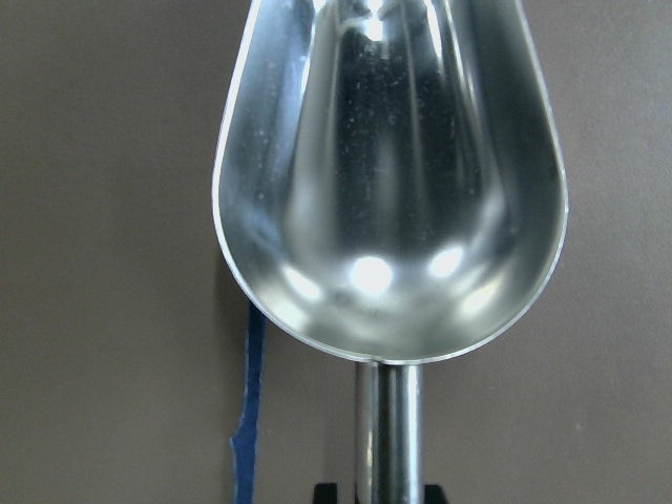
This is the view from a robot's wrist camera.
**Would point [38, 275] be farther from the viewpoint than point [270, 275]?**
Yes.

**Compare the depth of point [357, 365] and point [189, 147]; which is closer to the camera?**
Point [357, 365].

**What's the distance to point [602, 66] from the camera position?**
179 mm.

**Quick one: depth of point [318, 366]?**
178 mm.

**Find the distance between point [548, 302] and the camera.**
180 mm.

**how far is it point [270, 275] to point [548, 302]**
104 mm.

